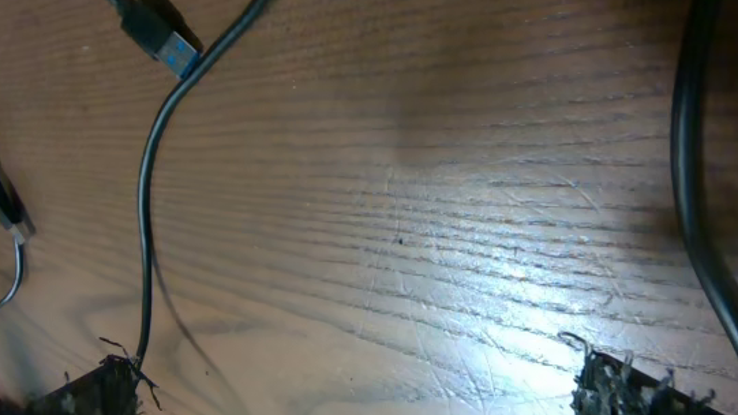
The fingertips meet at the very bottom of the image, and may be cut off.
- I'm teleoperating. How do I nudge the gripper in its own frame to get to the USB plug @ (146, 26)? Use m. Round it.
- left 0.07 metres; up 0.07 metres; forward 0.11 metres
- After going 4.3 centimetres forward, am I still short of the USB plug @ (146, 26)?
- yes
